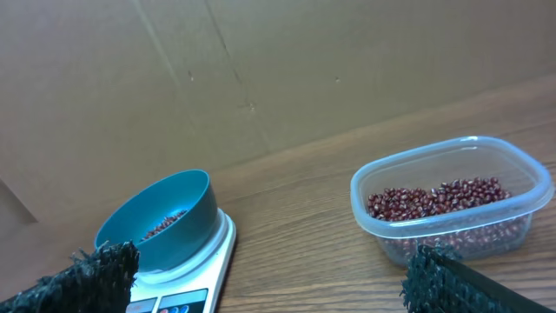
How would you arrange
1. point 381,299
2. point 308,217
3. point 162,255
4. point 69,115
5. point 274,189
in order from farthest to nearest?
point 69,115, point 274,189, point 308,217, point 162,255, point 381,299

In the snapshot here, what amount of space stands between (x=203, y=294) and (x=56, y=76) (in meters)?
0.645

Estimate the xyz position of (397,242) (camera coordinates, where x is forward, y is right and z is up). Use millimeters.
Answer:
(255, 111, -79)

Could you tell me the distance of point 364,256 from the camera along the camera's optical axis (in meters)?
0.313

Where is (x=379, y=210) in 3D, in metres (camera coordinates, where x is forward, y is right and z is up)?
(0.311, 0.114, -0.061)

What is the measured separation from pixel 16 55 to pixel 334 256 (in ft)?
2.680

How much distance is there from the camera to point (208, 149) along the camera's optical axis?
2.243ft

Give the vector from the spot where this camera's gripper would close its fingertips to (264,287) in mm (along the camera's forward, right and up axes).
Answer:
(233, -13, -119)

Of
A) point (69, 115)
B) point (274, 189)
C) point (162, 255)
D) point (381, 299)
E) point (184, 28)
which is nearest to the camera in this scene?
point (381, 299)

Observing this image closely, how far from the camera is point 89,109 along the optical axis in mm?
683

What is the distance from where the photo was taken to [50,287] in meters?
0.063

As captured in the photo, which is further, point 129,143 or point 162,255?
point 129,143

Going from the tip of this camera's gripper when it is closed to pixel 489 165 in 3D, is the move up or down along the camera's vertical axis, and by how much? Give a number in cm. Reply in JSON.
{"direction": "up", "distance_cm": 2.4}

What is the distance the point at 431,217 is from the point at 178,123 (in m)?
0.577

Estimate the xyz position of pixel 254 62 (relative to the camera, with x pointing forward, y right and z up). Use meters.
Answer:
(0.579, -0.044, 0.191)

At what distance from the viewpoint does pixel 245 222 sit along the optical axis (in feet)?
1.503

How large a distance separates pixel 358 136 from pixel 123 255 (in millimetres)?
539

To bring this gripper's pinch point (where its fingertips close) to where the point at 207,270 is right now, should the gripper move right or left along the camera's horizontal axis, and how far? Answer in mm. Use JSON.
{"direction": "left", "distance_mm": 87}

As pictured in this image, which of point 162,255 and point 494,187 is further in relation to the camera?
point 162,255

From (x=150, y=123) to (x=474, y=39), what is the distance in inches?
27.27

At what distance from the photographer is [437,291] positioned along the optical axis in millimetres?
81

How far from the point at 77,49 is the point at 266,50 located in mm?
425

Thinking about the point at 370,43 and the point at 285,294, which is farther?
the point at 370,43

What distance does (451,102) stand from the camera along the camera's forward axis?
552 millimetres

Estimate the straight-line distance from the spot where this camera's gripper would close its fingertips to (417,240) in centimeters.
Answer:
19.9

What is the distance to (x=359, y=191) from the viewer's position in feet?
0.989

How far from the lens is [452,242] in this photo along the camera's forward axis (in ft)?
0.793
